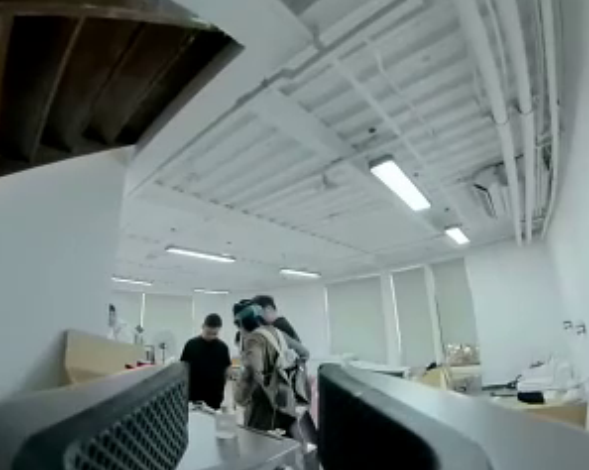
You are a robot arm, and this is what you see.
Prompt: In the actual world, the spot at (486, 205) is how far from the spot at (357, 298)? Round it.
Response: 279 centimetres.

Prompt: In the actual world, the spot at (423, 252) is how far from the spot at (494, 104)? Round it.
Response: 373 centimetres.

Prompt: In the actual world, the spot at (471, 145) is how far from the spot at (383, 8)? Round it.
Response: 194 centimetres.

Prompt: What is the depth value of the spot at (494, 104)? Round it.
Response: 147 centimetres.

